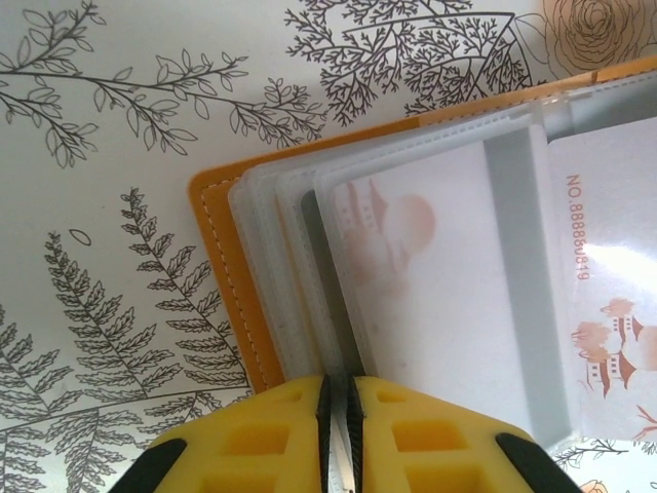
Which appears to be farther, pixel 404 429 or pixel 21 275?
pixel 21 275

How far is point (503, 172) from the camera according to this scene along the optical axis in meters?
0.09

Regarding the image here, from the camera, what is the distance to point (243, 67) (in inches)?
3.74

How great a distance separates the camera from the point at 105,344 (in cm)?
9.5

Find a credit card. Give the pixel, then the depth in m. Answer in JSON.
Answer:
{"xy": [432, 287], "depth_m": 0.087}

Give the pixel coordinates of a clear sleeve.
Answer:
(298, 277)

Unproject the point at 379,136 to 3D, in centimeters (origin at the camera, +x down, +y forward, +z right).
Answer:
(-2.9, 10.5, 1.2)

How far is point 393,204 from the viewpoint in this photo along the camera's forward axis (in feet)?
0.27

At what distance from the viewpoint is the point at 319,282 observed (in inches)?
3.42

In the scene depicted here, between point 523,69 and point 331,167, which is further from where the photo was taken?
point 523,69

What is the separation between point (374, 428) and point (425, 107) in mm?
82

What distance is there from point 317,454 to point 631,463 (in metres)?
0.14

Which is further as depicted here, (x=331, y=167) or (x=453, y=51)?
(x=453, y=51)

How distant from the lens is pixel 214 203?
0.10 m

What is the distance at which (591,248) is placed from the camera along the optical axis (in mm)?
98

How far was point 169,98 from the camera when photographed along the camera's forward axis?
0.09 metres

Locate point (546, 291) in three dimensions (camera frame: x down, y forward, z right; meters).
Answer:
(0.011, 0.097, 0.052)

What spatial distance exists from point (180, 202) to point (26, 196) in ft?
0.11

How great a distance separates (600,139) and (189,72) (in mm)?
97
